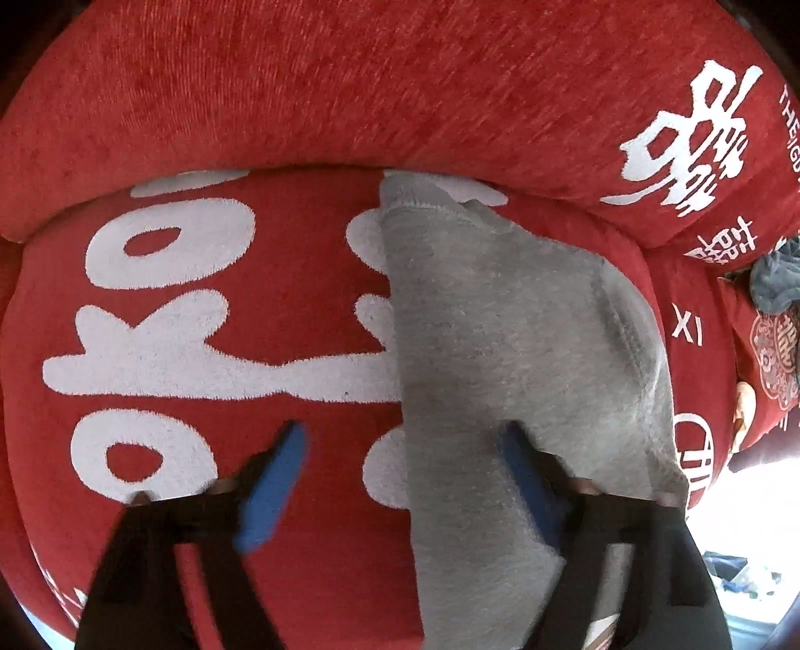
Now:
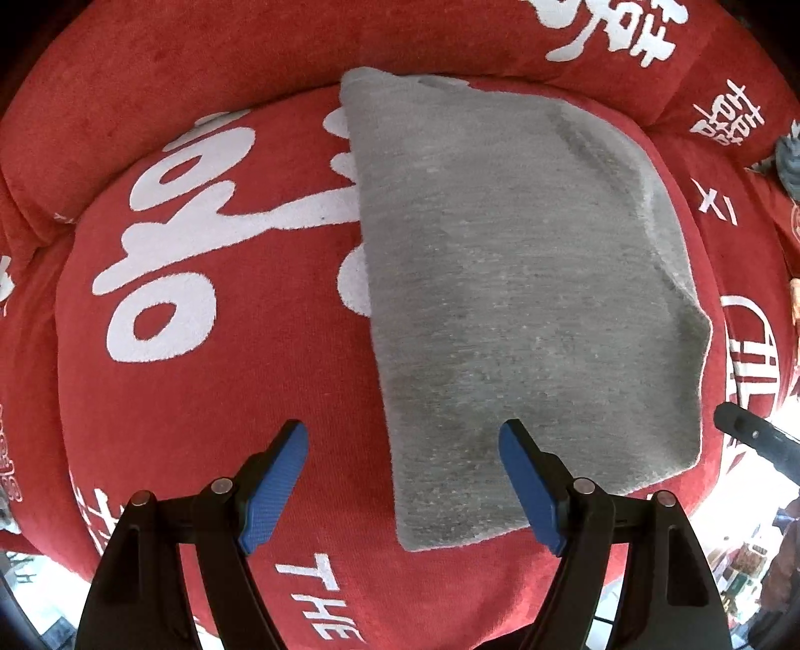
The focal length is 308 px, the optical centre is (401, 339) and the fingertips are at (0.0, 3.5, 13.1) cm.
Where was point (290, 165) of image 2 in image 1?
[302, 292]
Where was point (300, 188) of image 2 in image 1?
[316, 340]
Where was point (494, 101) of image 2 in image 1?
[541, 254]
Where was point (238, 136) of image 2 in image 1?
[232, 215]
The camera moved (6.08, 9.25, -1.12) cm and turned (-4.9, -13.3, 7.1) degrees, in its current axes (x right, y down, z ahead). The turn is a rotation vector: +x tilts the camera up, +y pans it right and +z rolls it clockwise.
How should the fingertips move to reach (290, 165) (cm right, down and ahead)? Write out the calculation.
Match in image 1: (302, 292)
Lens distortion: too large to triangulate
Depth ≈ 19.0 cm
Right of the camera ≈ -8.1 cm
Down from the camera ≈ -12.9 cm
Offset = (right, down, depth) - fingertips = (-8.1, -12.9, 19.0) - (0.0, 3.5, 13.1) = (-8.1, -16.4, 5.9) cm
Between the fingers? no
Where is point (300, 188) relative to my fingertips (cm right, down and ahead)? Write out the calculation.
Match in image 1: (316, 340)
Lens distortion: too large to triangulate
Depth ≈ 18.4 cm
Right of the camera ≈ -6.9 cm
Down from the camera ≈ -10.3 cm
Offset = (right, down, depth) - fingertips = (-6.9, -10.3, 18.4) - (0.0, 3.5, 13.1) = (-6.9, -13.8, 5.3) cm
Between the fingers? no
